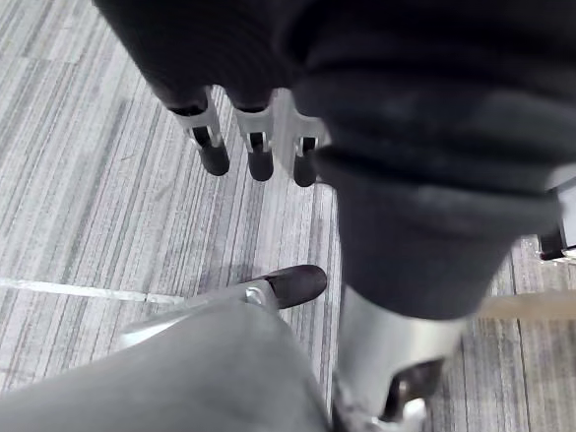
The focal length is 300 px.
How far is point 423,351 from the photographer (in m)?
0.06

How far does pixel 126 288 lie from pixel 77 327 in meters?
0.10

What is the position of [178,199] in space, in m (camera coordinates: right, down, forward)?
(-0.211, -0.032, 0.581)

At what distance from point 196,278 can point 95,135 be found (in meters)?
0.37

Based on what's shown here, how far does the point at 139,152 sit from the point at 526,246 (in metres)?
0.78

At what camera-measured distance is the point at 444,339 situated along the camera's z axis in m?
0.06

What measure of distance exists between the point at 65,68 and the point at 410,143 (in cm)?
85.4

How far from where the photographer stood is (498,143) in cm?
4.3

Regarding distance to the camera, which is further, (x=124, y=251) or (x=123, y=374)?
(x=124, y=251)

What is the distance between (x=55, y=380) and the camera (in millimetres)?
109

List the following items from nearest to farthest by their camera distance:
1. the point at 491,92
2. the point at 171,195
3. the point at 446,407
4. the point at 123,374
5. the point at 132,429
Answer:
1. the point at 491,92
2. the point at 132,429
3. the point at 123,374
4. the point at 446,407
5. the point at 171,195

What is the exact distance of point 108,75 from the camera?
66.8cm

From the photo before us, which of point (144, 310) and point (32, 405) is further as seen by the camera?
point (144, 310)

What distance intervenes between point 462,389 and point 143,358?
0.54 metres

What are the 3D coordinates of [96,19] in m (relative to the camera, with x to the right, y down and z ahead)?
(-0.441, -0.454, 0.718)

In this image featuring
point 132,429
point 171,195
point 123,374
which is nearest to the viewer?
point 132,429

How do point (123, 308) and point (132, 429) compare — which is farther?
point (123, 308)

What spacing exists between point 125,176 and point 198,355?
0.55 m

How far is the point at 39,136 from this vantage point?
0.62 meters

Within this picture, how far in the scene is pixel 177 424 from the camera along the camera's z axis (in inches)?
3.30

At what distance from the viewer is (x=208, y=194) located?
58.6cm

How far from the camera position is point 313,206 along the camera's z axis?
1.904ft

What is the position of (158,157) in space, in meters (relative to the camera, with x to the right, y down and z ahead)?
(-0.259, -0.115, 0.608)
